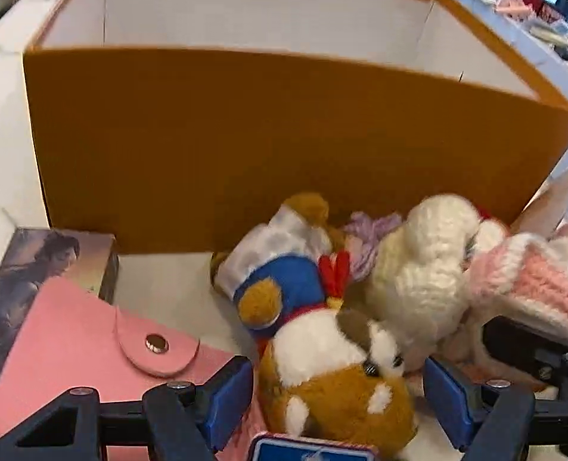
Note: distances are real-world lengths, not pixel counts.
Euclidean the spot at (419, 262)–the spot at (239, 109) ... 10.1 cm.
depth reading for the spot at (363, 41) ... 37.5 cm.
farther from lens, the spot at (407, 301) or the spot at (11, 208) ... The spot at (11, 208).
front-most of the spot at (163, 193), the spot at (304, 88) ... The spot at (304, 88).
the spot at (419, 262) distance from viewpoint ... 18.8 cm.
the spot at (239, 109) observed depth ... 17.4 cm.
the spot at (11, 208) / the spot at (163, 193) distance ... 11.6 cm.
